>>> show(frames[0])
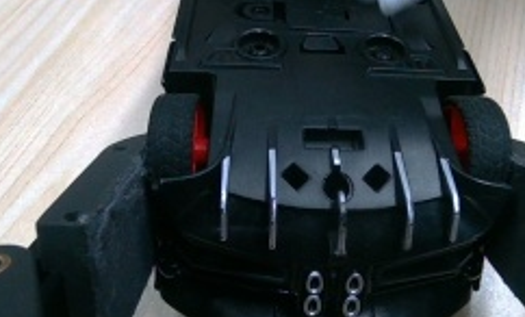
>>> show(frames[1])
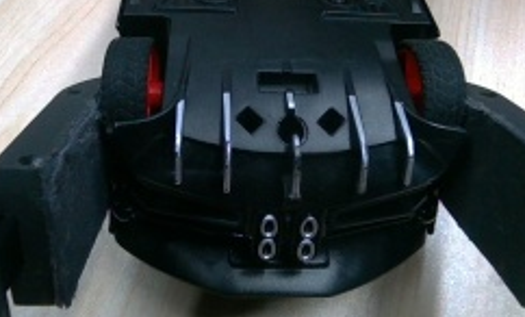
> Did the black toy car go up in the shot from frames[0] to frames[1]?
yes
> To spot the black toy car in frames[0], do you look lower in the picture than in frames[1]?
yes
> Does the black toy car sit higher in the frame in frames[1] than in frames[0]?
yes
